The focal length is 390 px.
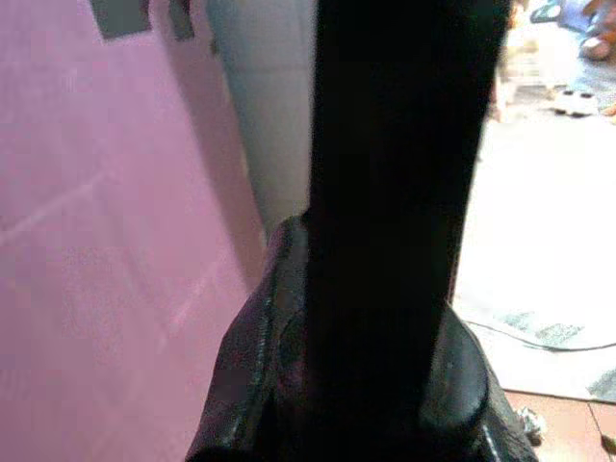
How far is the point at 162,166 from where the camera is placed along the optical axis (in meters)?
0.351

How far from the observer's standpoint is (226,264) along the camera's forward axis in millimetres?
466

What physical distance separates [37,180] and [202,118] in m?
0.209

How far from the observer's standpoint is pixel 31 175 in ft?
0.772

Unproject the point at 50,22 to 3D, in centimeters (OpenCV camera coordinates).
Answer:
(-16.4, -13.0, 24.7)

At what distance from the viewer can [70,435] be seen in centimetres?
26.0

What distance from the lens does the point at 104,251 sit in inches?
11.24

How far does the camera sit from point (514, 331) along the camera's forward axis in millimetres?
1004

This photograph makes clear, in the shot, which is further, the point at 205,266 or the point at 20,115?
the point at 205,266

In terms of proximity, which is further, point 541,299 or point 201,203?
point 541,299

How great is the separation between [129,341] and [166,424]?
0.319 ft

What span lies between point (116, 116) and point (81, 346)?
6.68 inches

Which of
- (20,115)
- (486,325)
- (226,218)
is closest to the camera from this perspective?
(20,115)

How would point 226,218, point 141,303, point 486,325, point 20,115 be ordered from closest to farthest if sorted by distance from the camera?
point 20,115 < point 141,303 < point 226,218 < point 486,325

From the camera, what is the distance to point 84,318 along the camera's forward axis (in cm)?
26.9

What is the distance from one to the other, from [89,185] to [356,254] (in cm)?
27.1

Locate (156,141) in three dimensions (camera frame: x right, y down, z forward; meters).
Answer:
(-0.135, -0.077, 0.343)

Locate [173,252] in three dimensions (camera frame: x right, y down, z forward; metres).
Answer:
(-0.127, 0.022, 0.365)

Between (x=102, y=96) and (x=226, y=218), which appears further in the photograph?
(x=226, y=218)

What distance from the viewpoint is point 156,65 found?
13.62 inches

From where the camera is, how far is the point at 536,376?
0.903 metres

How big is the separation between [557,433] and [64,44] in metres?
1.024
